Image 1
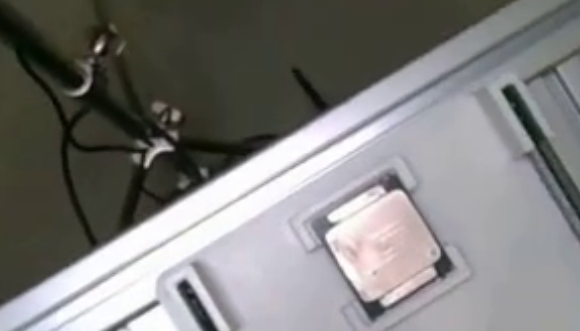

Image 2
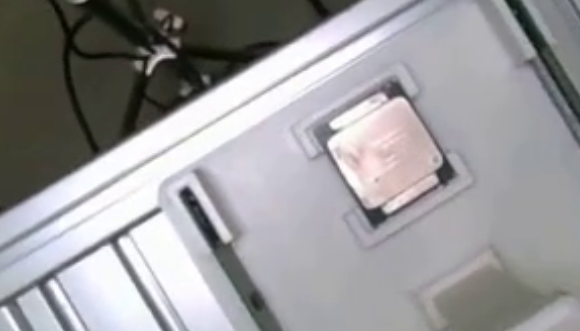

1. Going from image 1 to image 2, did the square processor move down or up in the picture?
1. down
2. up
2.
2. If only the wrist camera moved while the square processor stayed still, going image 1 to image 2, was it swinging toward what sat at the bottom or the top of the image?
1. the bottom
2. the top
1.
